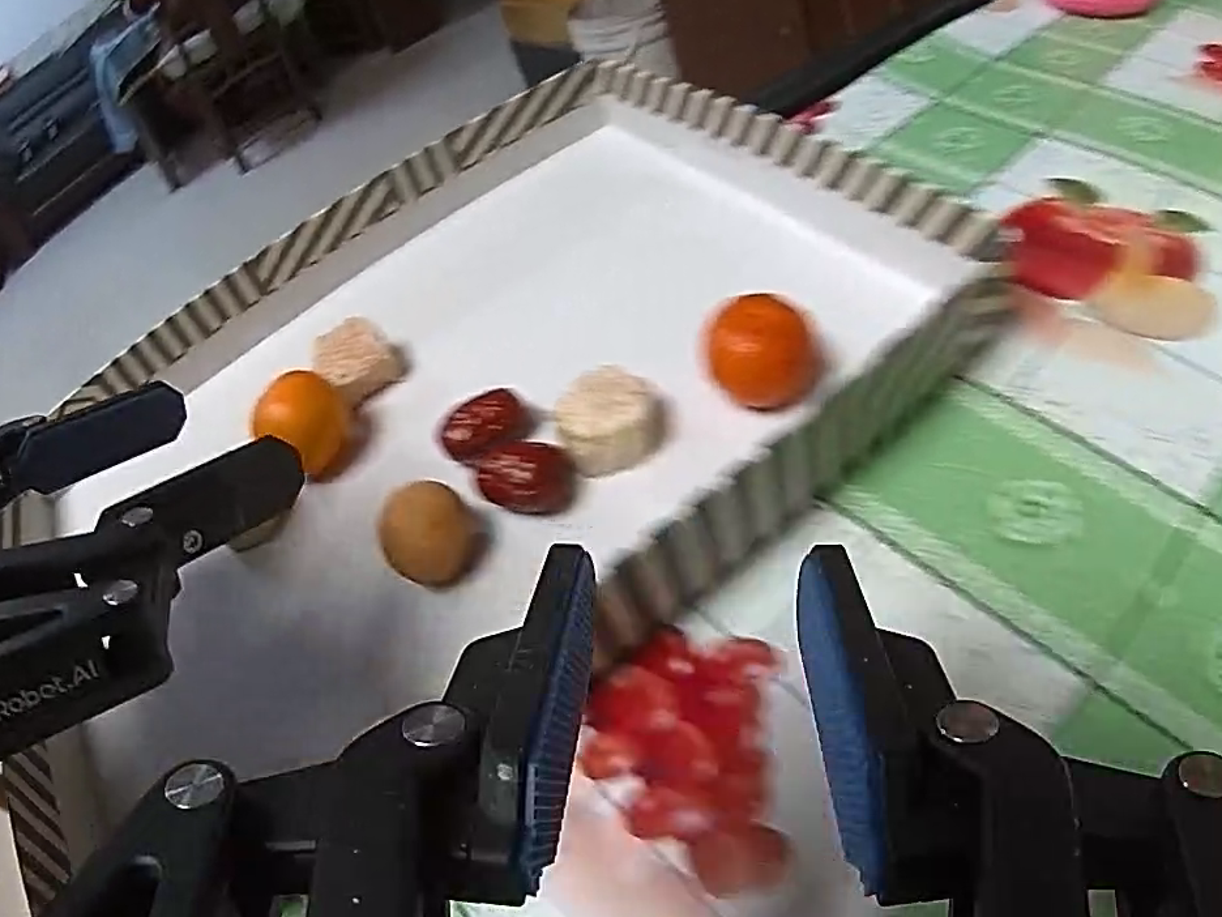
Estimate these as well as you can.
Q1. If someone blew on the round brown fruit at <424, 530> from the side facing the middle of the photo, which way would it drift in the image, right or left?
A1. Left.

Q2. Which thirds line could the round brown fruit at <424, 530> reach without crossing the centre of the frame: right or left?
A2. Left.

